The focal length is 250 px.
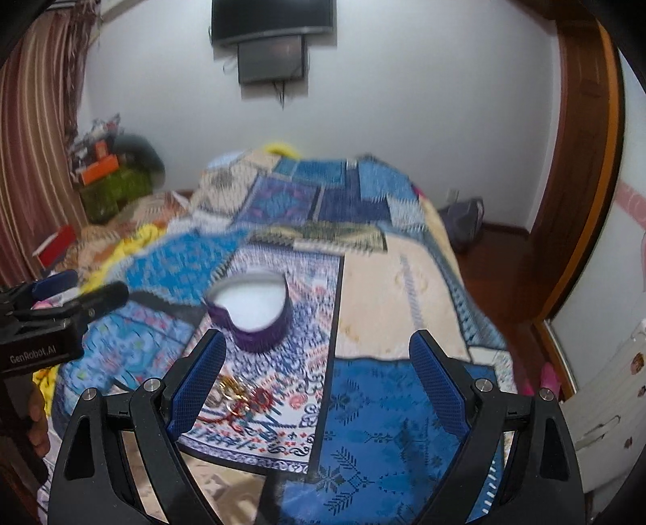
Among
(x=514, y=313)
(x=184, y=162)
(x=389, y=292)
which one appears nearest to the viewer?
(x=389, y=292)

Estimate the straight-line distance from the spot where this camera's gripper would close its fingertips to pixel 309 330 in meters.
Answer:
0.150

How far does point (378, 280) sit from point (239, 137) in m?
1.472

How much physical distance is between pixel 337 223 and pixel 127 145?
5.215 ft

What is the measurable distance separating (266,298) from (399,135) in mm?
1469

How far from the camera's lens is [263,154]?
0.878 metres

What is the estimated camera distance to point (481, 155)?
1306mm

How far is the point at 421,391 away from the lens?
19.7cm

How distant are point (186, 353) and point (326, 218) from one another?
1.565ft

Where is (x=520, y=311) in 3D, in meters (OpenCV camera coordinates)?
(1.147, 0.246, 1.029)

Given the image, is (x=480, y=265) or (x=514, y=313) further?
(x=480, y=265)

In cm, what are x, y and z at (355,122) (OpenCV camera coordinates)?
(24.2, -87.3, 131.1)

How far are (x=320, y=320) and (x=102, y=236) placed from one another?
1.062 m

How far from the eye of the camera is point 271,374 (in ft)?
0.729

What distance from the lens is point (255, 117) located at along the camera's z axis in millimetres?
1323

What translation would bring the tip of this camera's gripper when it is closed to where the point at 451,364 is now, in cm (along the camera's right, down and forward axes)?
(5.5, 0.3, -4.4)

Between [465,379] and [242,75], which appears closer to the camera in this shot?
[465,379]

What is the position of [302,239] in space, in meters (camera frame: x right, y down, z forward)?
(-0.022, -0.047, 0.428)

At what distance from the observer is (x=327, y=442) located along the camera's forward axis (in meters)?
0.152

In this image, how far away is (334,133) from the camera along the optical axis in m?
1.366

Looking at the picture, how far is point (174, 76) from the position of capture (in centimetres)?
111.0

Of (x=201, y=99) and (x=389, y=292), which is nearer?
(x=389, y=292)

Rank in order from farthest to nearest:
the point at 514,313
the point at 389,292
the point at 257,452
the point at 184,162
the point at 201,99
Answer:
the point at 184,162 → the point at 201,99 → the point at 514,313 → the point at 389,292 → the point at 257,452

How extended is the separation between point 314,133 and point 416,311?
1.391 metres

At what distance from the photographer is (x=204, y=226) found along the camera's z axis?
58.3 cm

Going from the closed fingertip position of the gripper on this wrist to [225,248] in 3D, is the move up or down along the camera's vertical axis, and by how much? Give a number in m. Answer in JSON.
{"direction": "up", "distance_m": 0.071}

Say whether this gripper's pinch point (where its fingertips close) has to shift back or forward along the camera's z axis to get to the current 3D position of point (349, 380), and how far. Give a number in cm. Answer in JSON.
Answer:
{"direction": "forward", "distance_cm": 8.7}
